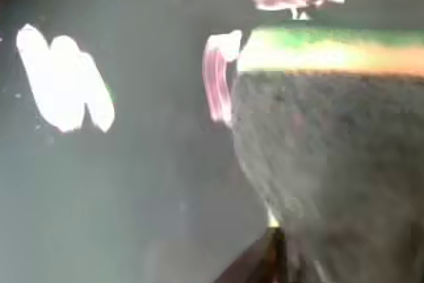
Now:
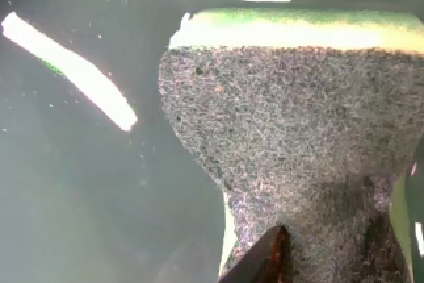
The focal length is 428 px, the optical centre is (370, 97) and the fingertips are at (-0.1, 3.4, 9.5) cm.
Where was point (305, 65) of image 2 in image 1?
[395, 95]
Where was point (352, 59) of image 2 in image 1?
out of view
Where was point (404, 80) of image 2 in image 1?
out of view
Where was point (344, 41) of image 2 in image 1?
out of view
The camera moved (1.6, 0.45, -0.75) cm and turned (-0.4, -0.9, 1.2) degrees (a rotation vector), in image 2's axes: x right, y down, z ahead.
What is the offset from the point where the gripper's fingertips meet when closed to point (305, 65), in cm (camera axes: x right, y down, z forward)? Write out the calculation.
Match in image 1: (395, 95)
Lens distortion: small
Corrected for the turn = (395, 95) rotated by (0.4, 0.9, -1.2) degrees = (402, 91)
Parallax in x = 402 - 305 = 97 px
Pixels from centre = 402 - 370 = 32 px
Depth = (focal length * move right - pixels from centre * move ahead) / parallax = (428 * 1.6 - 32 * (-0.75)) / 97 = (684.8 - (-24)) / 97 = 708.8 / 97 = 7.3 cm
Right of the camera = (x - centre x) * depth / focal length = (305 - 370) * 7.3 / 428 = -1.1 cm
Down from the camera = (y - centre y) * depth / focal length = (65 - 97) * 7.3 / 428 = -0.5 cm
Offset = (right, down, depth) - fingertips = (-1.1, -0.5, 7.3) - (-0.1, 3.4, 9.5) = (-1.0, -3.9, -2.2) cm
Between the fingers? no
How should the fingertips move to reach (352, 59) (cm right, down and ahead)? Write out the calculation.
Match in image 1: out of view, so can't triangulate
Depth by eye ≈ 7.8 cm
Right of the camera = (x - centre x) * depth / focal length = (352 - 370) * 7.8 / 428 = -0.3 cm
Down from the camera = (y - centre y) * depth / focal length = (59 - 97) * 7.8 / 428 = -0.7 cm
Offset = (right, down, depth) - fingertips = (-0.3, -0.7, 7.8) - (-0.1, 3.4, 9.5) = (-0.2, -4.1, -1.7) cm
Between the fingers? no
